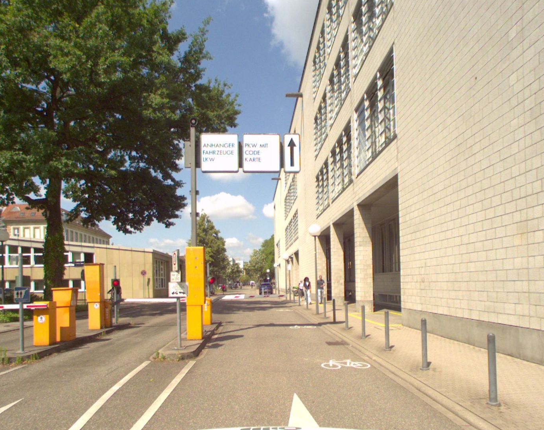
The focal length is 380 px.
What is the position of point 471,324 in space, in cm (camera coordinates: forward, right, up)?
(804, 427, -231)

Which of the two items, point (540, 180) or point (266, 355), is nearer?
point (540, 180)

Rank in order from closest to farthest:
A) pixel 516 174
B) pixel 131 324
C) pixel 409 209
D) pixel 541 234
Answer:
pixel 541 234 < pixel 516 174 < pixel 409 209 < pixel 131 324

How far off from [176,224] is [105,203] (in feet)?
15.0

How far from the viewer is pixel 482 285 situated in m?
7.77

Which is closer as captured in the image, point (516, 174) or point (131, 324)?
point (516, 174)

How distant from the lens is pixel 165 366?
6.61 m

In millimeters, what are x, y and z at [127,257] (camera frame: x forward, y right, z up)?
(37201, -14220, -4217)

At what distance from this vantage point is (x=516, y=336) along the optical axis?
6623 mm

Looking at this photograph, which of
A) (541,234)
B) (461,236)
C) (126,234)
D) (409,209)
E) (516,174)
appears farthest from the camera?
(126,234)

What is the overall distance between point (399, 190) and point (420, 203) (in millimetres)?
1653

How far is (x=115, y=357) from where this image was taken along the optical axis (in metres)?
7.45

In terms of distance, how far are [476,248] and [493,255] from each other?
1.85ft

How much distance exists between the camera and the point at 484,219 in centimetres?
783

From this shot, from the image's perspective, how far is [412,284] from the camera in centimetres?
1116

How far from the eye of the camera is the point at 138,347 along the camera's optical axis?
8.64 metres

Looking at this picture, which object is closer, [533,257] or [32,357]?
[533,257]

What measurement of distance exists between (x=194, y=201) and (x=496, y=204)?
709 centimetres

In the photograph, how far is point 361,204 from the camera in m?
17.3

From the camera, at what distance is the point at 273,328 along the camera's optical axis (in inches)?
474

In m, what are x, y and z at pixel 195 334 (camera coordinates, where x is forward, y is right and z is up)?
(9.01, -1.87, -2.87)

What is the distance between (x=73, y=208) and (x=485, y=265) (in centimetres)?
2322

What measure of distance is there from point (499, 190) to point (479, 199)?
2.19 ft
